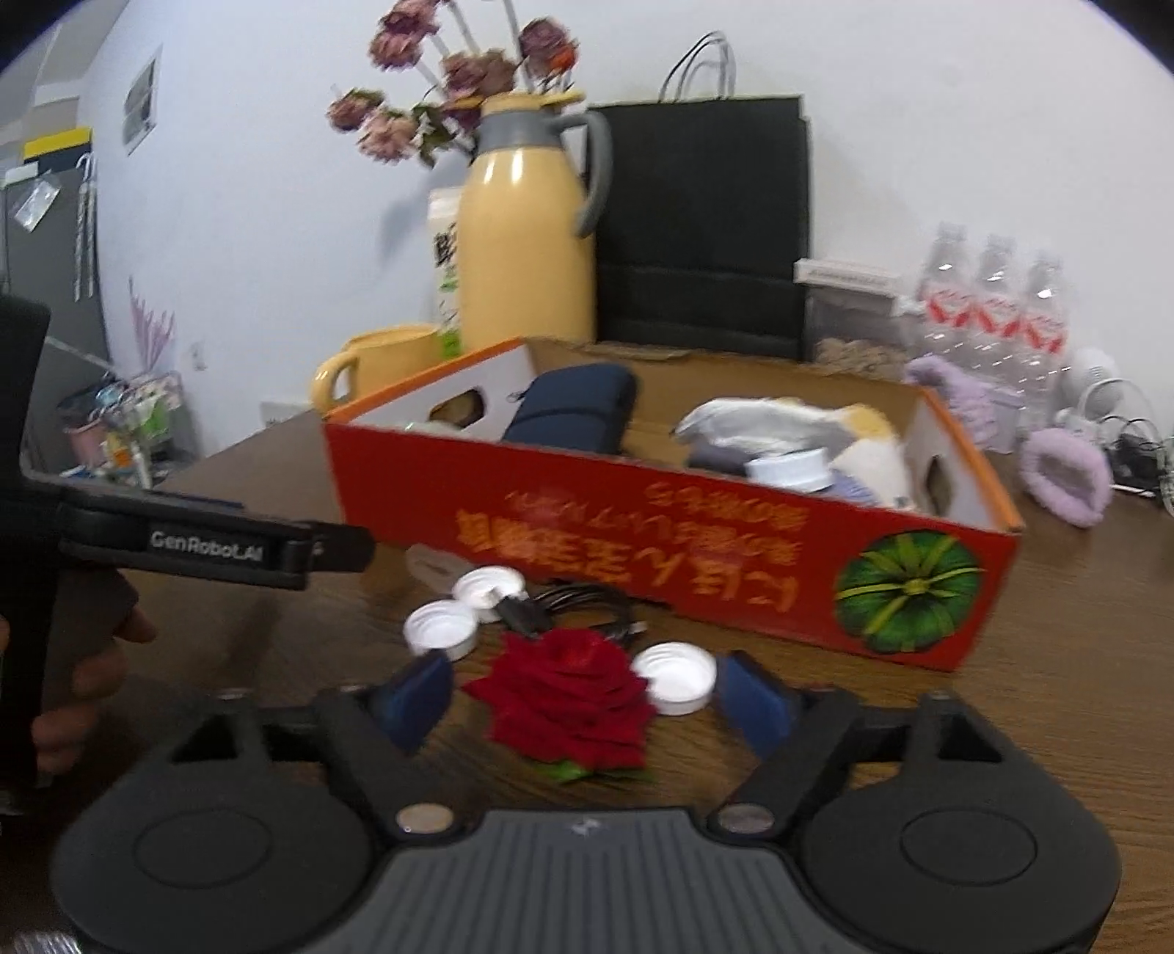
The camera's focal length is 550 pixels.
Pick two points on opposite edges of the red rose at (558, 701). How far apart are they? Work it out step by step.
Actual size ≈ 4.2 cm
Edge pixels: (546, 762), (573, 629)
Apparent size = √((573 - 546)² + (762 - 629)²) = 136 px
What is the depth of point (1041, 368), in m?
0.427
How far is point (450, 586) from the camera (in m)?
0.247
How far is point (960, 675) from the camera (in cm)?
19.0
